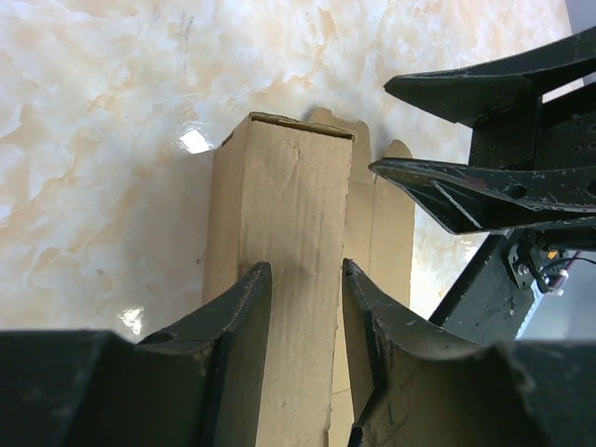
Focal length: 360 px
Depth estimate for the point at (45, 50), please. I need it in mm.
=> 179 mm
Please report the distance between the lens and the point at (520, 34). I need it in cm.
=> 44.1 cm
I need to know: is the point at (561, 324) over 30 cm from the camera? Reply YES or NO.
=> YES
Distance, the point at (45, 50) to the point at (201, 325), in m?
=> 0.180 m
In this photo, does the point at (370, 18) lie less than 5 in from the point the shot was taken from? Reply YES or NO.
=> NO
